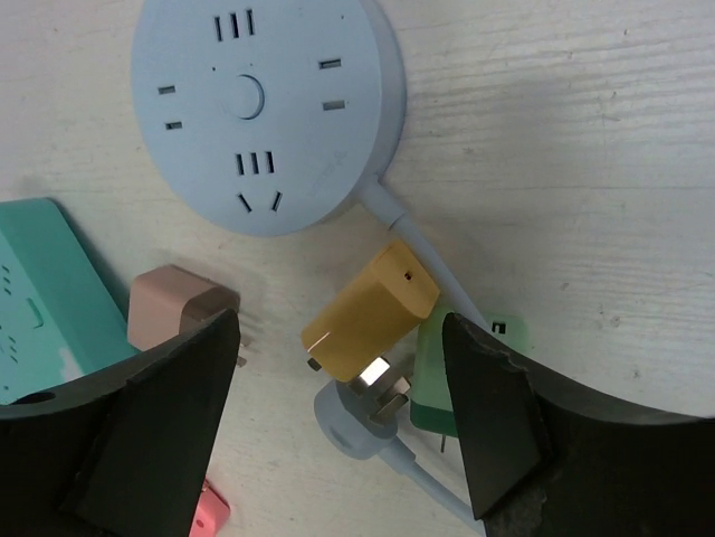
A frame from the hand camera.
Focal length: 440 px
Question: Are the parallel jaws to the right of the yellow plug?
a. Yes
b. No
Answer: b

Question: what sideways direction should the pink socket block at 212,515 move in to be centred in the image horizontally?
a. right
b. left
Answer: a

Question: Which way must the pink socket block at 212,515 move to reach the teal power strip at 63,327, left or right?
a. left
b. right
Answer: a

